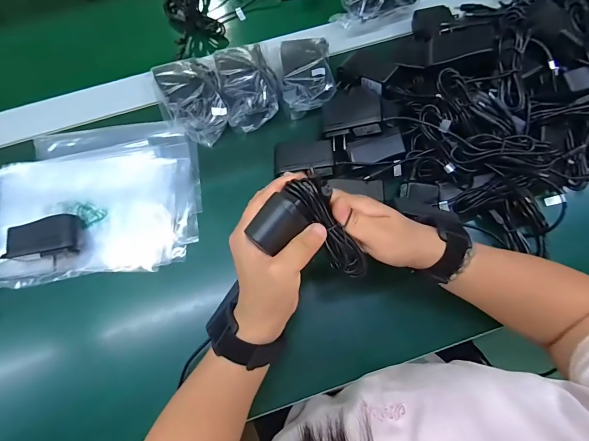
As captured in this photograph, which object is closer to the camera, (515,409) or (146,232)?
(515,409)

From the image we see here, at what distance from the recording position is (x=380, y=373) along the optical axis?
32.7cm

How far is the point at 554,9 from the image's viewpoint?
414mm

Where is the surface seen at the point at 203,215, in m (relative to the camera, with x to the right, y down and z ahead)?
(-0.113, -0.007, 0.417)

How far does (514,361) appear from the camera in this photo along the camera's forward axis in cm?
46.3

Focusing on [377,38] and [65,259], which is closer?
[65,259]

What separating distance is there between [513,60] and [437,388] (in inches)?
13.35

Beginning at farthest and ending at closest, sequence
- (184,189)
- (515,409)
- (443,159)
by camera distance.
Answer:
(184,189), (443,159), (515,409)

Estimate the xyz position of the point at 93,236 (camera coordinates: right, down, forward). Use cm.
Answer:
(-23.7, 1.9, 39.8)

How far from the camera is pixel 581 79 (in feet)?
1.211

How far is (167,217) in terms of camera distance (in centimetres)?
40.9

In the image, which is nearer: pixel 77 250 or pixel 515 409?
pixel 515 409

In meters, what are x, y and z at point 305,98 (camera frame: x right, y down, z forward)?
(0.014, -0.151, 0.419)

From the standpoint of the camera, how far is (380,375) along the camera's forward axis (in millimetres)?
324

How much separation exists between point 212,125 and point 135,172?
0.373ft

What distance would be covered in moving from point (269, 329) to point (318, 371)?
0.510ft

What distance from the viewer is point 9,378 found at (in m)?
0.377

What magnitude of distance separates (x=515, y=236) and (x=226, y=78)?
389 millimetres

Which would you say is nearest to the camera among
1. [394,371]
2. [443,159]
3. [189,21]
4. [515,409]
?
[515,409]

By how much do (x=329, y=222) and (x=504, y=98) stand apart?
257mm

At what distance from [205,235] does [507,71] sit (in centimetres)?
38.3

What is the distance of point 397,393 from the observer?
0.289 meters

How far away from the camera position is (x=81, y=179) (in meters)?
0.422
